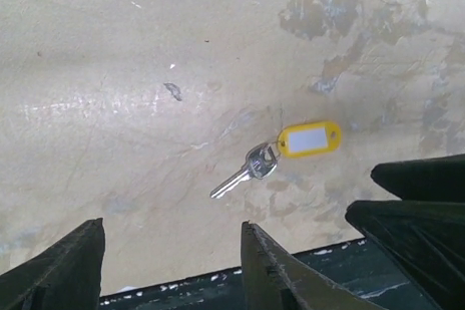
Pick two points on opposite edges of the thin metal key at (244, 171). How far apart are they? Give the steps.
Physical size ≈ 5.2 cm
Edges: (211, 194), (272, 153)
Size in pixels = sqrt((272 - 211)^2 + (194 - 153)^2) = 73 px
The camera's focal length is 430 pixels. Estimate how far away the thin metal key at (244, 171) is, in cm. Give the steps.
Distance from the camera = focal length * physical size / size in pixels = 430 * 5.2 / 73 = 30.6 cm
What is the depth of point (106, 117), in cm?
24.2
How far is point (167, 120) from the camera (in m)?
0.258
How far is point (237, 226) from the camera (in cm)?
31.6
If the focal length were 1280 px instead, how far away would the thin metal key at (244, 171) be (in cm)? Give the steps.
Distance from the camera = focal length * physical size / size in pixels = 1280 * 5.2 / 73 = 91.2 cm
